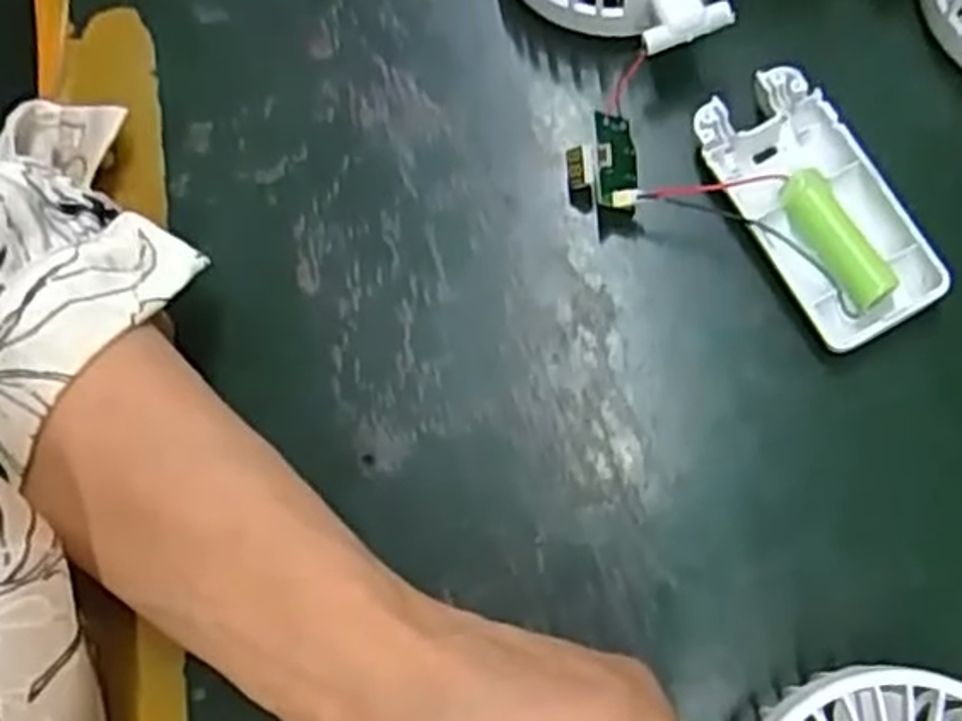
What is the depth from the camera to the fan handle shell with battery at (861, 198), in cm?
33.3
